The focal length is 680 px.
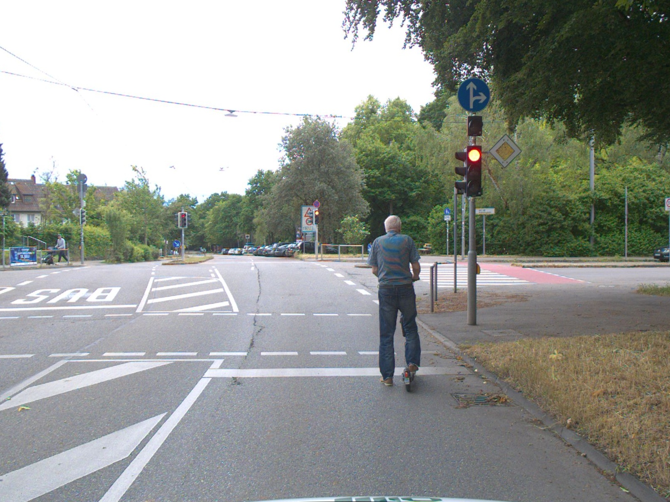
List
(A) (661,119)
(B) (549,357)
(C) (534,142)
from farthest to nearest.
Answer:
(C) (534,142)
(A) (661,119)
(B) (549,357)

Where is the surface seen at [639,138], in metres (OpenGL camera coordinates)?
(8.36, 2.96, -18.35)

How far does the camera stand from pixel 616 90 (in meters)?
15.6

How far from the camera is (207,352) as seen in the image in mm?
9539

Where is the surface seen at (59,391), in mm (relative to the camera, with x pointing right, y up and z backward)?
(-2843, -1380, -7062)

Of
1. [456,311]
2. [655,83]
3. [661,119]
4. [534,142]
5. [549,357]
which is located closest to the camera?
[549,357]

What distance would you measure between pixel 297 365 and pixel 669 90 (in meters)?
12.7

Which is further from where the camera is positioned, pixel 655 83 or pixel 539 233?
pixel 539 233

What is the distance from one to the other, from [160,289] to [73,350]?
34.6 feet

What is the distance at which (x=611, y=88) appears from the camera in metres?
15.6

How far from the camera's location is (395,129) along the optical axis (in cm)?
7119

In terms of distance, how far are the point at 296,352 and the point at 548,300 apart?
28.6ft

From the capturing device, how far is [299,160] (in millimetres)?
51389

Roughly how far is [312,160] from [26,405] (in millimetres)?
46217

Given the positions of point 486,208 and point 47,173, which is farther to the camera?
point 47,173

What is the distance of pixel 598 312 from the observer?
528 inches

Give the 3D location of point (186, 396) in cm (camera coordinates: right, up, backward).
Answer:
(-147, -137, -675)

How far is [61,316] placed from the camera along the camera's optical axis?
14.0 metres

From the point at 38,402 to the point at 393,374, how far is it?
3.59 metres

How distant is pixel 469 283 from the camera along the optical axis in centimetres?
2371

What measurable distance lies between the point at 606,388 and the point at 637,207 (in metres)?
40.9

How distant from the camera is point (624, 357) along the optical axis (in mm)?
7095
